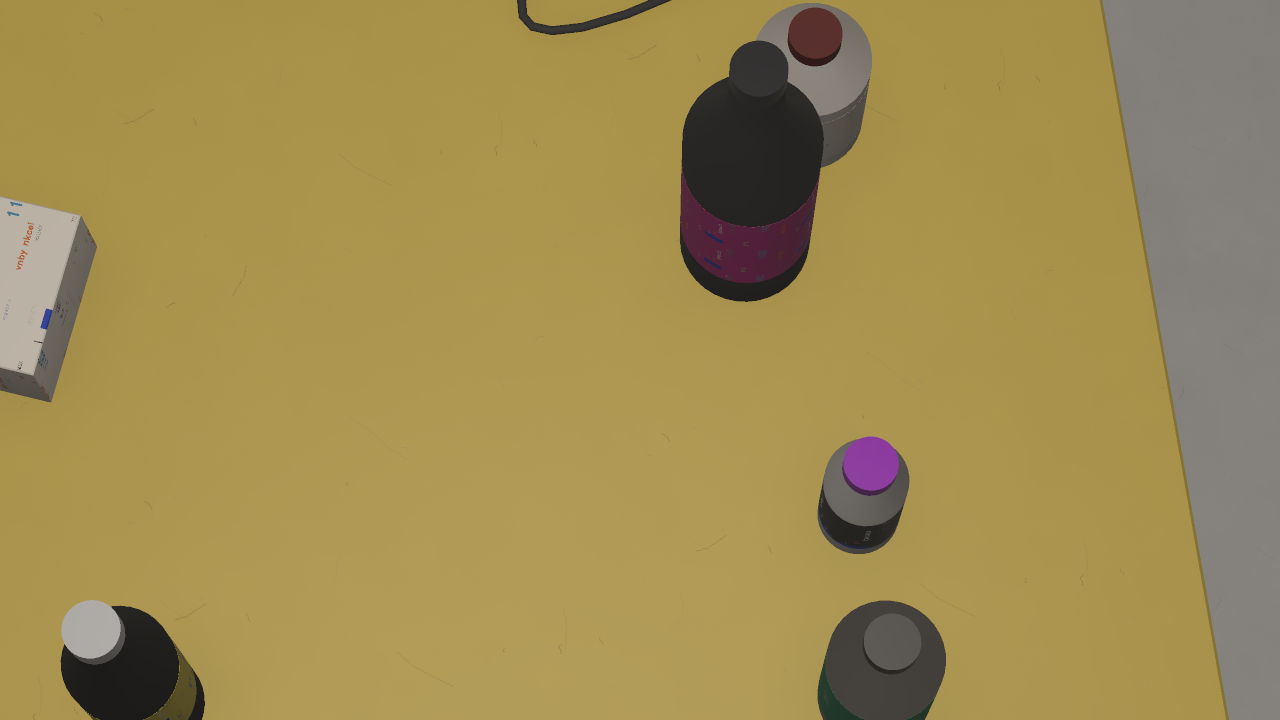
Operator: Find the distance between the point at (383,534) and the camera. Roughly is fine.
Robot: 2.1m
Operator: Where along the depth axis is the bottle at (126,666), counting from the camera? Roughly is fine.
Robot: 1.9m
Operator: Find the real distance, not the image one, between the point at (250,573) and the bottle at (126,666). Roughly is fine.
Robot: 0.2m
